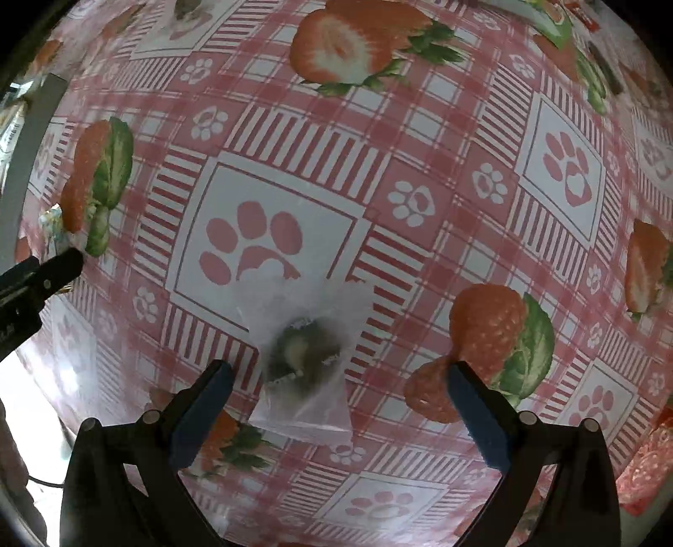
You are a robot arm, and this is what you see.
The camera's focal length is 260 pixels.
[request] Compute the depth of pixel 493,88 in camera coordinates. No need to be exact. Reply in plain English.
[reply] I'd estimate 11 cm.
